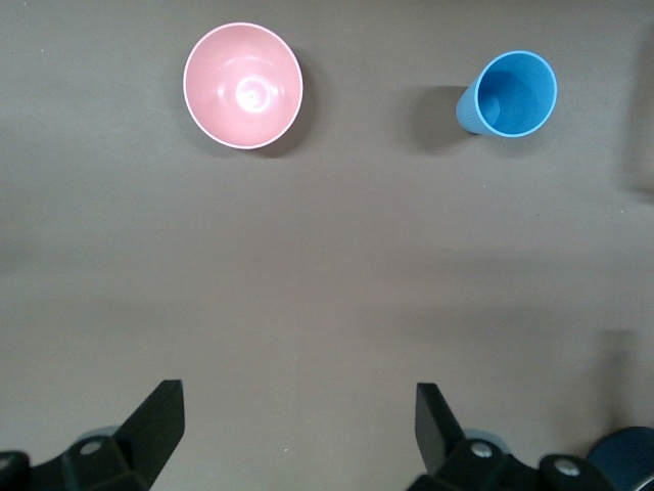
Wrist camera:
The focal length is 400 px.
**Question:** Report fingertip-to-pink bowl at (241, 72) range.
**Answer:** I estimate 16.7 inches.

